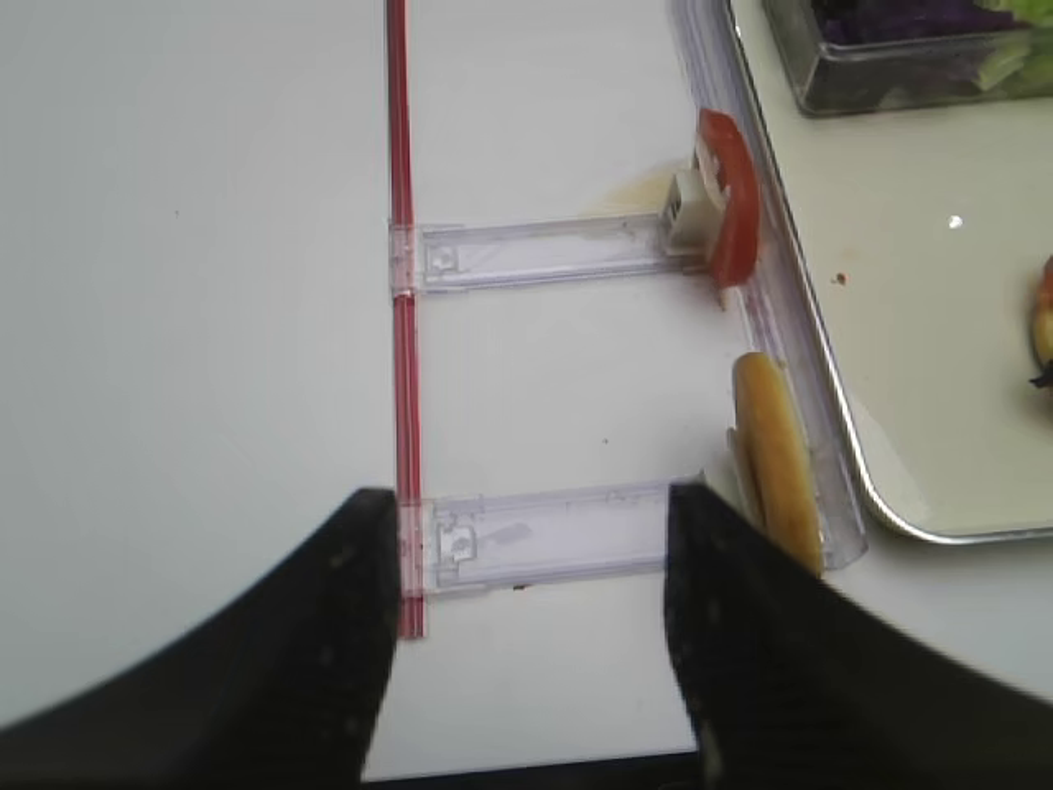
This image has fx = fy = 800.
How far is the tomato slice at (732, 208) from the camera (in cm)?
36.2
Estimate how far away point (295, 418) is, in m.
0.361
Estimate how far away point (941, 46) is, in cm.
40.0
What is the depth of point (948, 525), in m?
0.337
